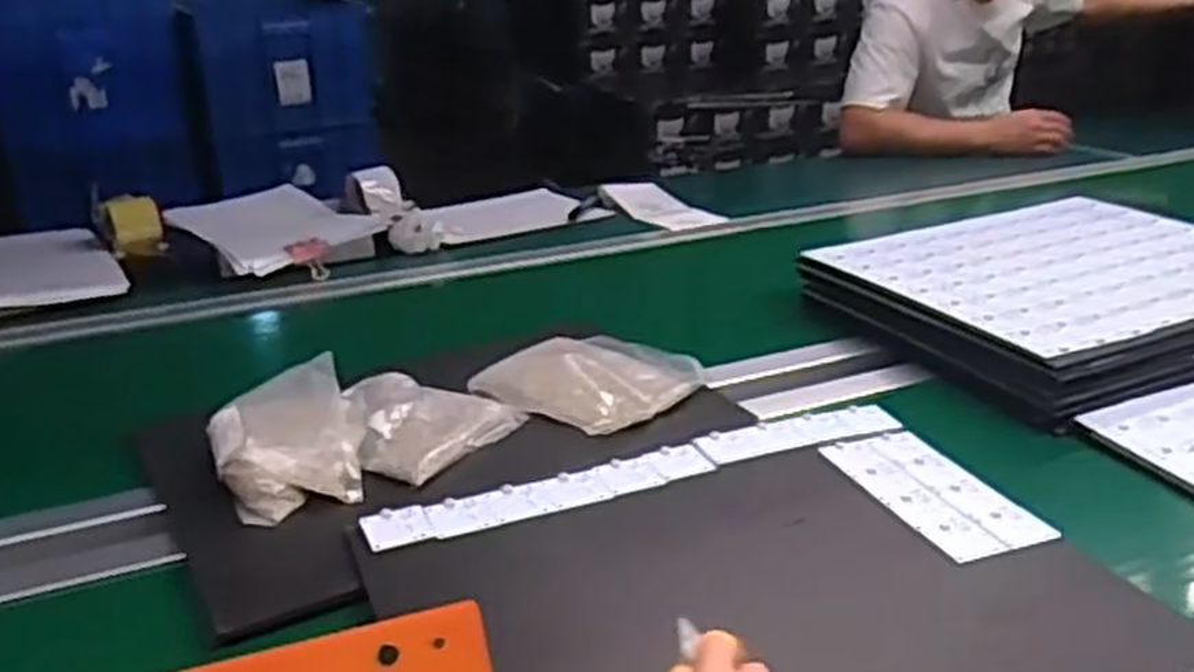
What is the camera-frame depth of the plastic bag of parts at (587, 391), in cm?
99.5
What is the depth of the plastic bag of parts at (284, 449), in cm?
87.3
